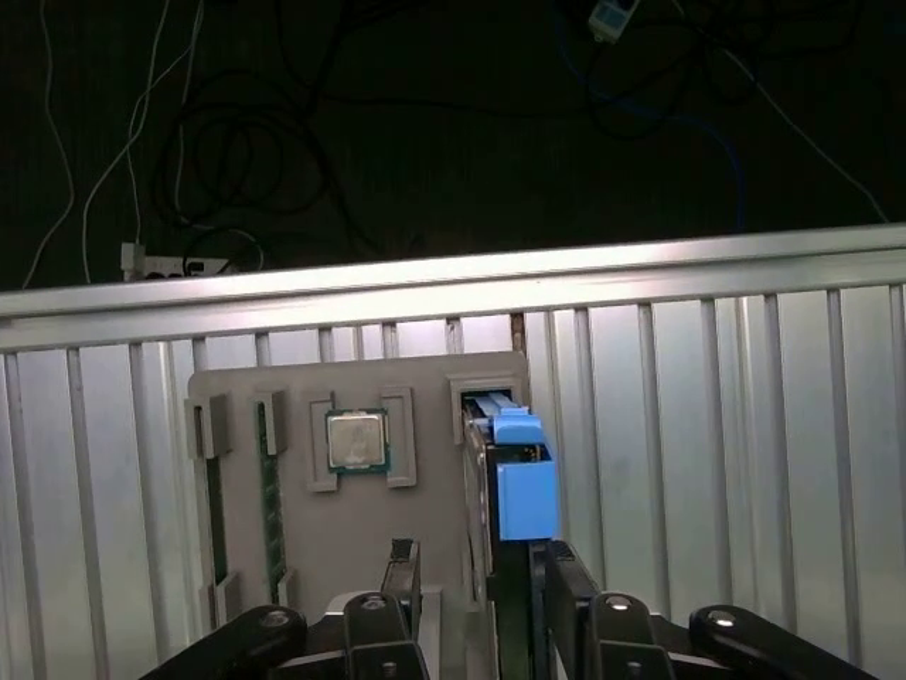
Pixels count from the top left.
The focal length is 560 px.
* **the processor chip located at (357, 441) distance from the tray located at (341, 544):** 6.9 cm
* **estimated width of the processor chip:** 3.7 cm
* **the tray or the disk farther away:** The tray
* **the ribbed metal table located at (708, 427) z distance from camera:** 35.0 cm
